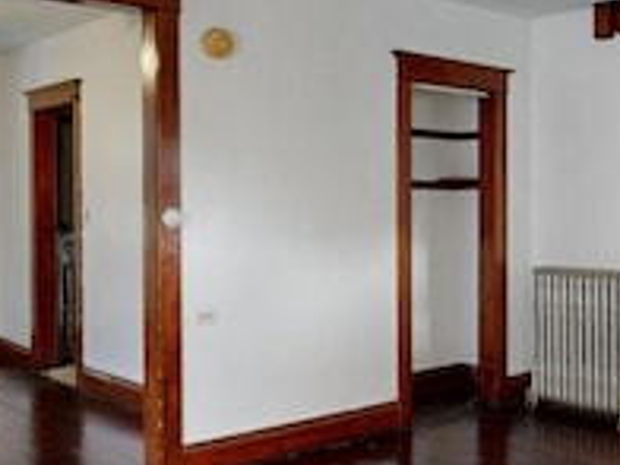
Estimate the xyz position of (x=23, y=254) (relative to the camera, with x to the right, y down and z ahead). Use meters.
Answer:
(-2.29, 0.18, 7.83)

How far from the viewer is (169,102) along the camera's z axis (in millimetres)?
4390

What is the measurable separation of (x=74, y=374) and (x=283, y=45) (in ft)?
11.7

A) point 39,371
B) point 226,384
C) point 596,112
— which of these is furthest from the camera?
point 39,371

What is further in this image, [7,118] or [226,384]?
[7,118]

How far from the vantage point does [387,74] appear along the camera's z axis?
523 centimetres

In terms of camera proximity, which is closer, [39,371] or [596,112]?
[596,112]

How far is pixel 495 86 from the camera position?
227 inches

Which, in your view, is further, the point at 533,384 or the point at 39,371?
the point at 39,371

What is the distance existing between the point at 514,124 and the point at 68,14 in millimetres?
3152

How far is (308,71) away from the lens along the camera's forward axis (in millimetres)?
4881

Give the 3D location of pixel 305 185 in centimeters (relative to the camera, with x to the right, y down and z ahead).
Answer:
(1, -26, 489)

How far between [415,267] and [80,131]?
2.69 m

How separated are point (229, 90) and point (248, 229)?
722 mm

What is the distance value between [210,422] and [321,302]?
0.90 m

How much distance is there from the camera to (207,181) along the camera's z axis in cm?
453

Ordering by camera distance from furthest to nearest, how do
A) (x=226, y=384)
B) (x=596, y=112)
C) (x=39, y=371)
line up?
1. (x=39, y=371)
2. (x=596, y=112)
3. (x=226, y=384)

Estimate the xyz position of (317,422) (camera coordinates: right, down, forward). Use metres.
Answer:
(0.08, 1.05, 4.95)

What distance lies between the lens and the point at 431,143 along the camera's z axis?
6.28 metres

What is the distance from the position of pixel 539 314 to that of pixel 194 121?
265 cm

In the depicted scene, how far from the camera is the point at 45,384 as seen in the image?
23.1 feet

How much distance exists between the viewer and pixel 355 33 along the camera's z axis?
5075 mm

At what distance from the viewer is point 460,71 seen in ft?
18.2
